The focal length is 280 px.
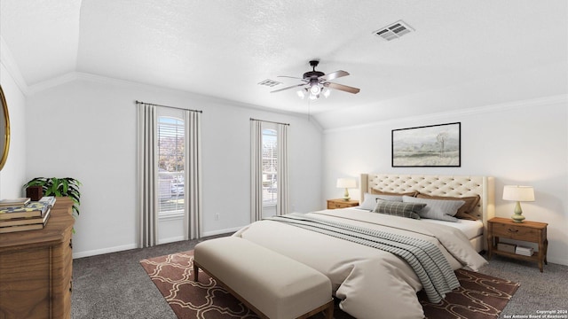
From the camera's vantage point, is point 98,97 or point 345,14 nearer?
point 345,14

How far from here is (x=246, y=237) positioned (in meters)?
3.64

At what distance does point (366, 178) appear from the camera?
6.08 metres

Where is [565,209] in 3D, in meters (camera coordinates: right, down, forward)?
(3.81, 0.68, 3.86)

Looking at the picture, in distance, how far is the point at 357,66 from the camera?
11.9ft

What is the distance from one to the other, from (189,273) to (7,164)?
2.17 m

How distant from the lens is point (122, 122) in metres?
4.42

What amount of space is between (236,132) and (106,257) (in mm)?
2993

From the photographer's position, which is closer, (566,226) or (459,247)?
(459,247)

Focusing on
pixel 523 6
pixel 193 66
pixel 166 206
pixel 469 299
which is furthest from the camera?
pixel 166 206

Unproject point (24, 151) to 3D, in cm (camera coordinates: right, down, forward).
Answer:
(-329, -10, 361)

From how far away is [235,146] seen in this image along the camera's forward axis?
568 centimetres

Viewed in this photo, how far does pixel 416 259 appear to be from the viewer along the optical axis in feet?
8.61

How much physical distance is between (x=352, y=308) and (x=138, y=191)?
3.71 metres

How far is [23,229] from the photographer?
129cm

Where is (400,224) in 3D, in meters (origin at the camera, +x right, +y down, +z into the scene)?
(1.52, 0.85, 3.72)

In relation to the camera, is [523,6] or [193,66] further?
[193,66]

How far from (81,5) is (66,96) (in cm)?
222

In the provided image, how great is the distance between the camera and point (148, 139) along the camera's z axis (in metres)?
4.60

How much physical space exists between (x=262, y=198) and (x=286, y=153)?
1.15 meters

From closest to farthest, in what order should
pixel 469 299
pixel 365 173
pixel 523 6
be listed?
1. pixel 523 6
2. pixel 469 299
3. pixel 365 173

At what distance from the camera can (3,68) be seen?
2.56 m

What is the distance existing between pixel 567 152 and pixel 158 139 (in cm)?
600
